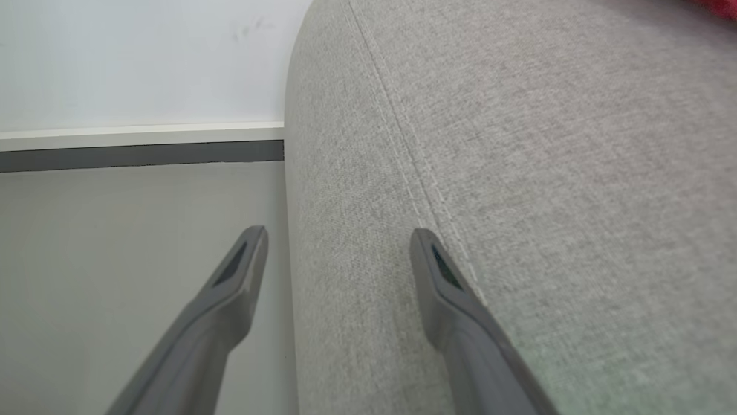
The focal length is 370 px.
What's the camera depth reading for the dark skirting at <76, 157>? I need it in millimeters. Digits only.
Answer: 498
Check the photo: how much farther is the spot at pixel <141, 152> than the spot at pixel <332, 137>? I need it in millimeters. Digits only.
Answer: 348
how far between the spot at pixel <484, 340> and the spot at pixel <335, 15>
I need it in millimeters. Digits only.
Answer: 207
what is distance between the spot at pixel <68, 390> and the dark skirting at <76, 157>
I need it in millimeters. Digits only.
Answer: 337
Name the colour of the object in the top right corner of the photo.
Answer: The object in the top right corner is red.
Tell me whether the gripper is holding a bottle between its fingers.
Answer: No, there is no bottle between the gripper's fingers.
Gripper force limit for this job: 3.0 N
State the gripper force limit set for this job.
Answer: 3.0 N
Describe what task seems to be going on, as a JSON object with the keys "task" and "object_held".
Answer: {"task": "unclear; the open gripper is positioned over the edge of a fabric-covered surface", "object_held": null}
